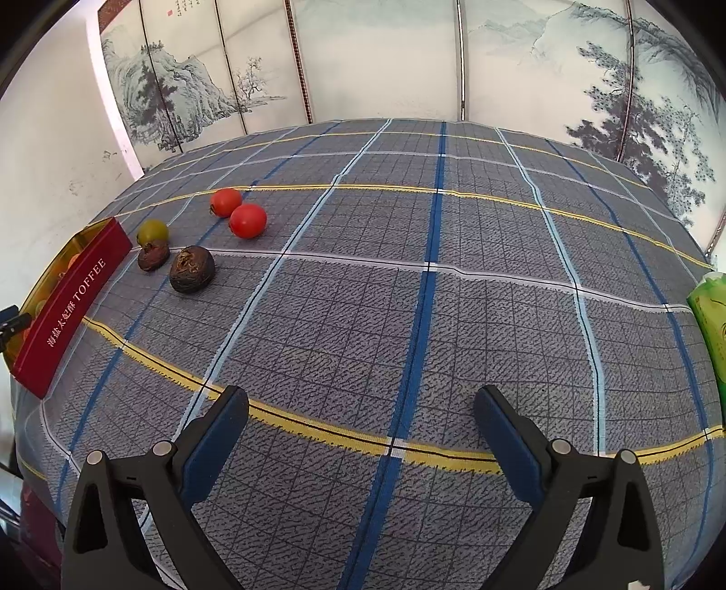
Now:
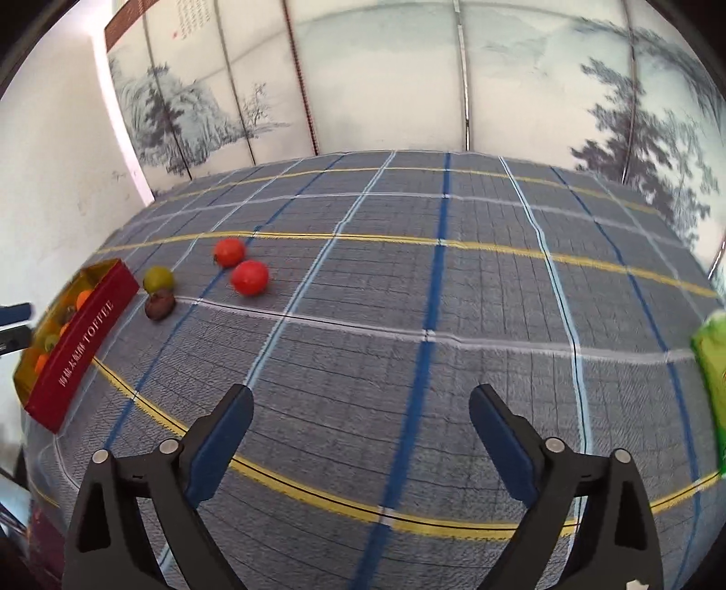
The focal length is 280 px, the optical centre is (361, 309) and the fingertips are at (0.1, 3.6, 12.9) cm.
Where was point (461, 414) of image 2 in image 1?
[469, 340]
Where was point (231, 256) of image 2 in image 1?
[228, 205]
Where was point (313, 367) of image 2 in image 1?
[313, 297]
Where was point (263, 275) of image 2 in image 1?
[262, 217]
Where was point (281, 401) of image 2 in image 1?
[278, 331]
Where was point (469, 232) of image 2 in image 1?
[467, 184]
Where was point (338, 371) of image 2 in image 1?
[339, 299]
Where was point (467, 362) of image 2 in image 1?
[471, 291]
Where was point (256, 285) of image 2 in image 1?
[253, 226]
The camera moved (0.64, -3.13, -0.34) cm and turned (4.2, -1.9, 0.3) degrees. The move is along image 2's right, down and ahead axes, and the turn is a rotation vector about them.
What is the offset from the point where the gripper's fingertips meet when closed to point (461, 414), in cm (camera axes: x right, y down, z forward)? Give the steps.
Same point in image 1: (469, 340)
Lens distortion: too large to triangulate
Estimated depth ≈ 13.5 cm
Right of the camera ≈ 5.3 cm
Down from the camera ≈ 5.6 cm
Offset = (right, down, depth) - fingertips = (5.3, 5.6, 13.5) - (0.1, 3.6, 12.9) = (5.2, 2.0, 0.6) cm
Between the fingers? no
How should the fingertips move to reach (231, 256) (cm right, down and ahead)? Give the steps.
Same point in image 1: (228, 205)
Lens distortion: too large to triangulate
Estimated depth ≈ 25.7 cm
Right of the camera ≈ -13.1 cm
Down from the camera ≈ -5.4 cm
Offset = (right, down, depth) - fingertips = (-13.1, -5.4, 25.7) - (0.1, 3.6, 12.9) = (-13.2, -9.0, 12.8) cm
Between the fingers? no
